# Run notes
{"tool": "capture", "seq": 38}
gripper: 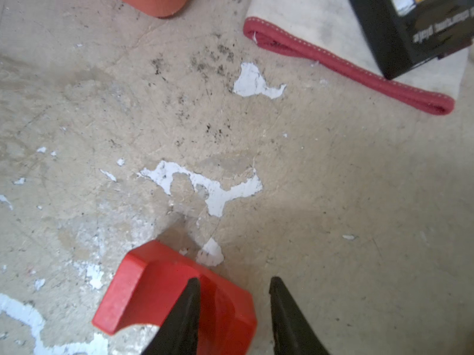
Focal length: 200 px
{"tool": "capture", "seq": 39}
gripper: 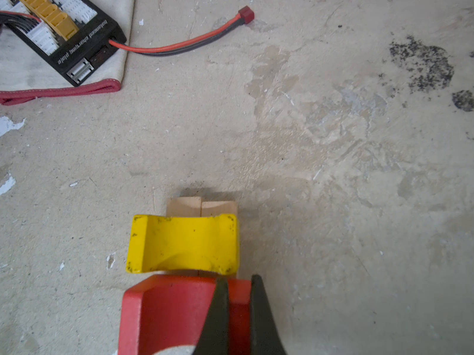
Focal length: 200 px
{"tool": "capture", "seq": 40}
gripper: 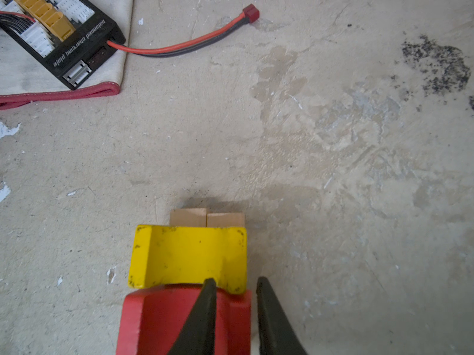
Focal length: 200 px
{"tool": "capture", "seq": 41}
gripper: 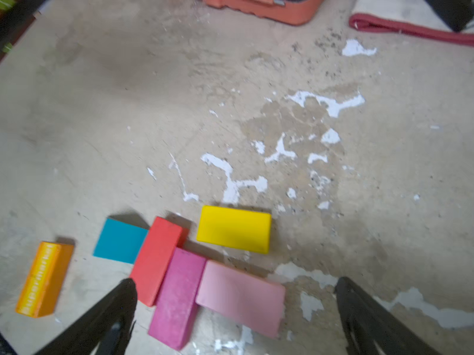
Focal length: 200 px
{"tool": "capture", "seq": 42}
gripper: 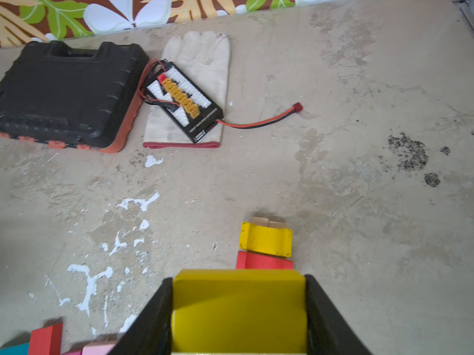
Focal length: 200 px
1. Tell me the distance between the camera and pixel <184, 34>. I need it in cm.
About 43.0 cm
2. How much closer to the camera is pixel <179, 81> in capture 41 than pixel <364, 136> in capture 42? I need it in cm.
6.0 cm
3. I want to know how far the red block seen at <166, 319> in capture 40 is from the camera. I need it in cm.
About 9.9 cm
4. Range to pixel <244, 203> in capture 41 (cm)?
About 18.0 cm
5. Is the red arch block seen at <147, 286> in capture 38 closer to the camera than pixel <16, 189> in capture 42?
Yes
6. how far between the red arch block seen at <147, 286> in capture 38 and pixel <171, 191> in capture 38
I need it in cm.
About 4.6 cm
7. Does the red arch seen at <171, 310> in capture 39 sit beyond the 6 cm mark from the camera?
Yes
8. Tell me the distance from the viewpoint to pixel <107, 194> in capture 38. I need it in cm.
About 11.3 cm
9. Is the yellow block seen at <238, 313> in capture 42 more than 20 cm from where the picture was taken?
No
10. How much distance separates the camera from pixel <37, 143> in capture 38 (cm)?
About 11.4 cm
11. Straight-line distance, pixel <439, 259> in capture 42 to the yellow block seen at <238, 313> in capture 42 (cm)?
About 28.7 cm
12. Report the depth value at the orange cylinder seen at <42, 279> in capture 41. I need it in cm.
About 18.2 cm
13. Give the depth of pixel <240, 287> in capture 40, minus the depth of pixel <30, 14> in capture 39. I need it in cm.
-9.6 cm
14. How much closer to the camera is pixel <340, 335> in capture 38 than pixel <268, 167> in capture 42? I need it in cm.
19.4 cm
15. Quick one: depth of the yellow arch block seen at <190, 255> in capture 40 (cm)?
About 10.3 cm
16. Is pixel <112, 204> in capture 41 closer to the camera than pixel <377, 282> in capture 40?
No
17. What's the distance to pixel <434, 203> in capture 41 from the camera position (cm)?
About 14.8 cm
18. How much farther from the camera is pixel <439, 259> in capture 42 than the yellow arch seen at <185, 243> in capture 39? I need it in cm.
12.5 cm
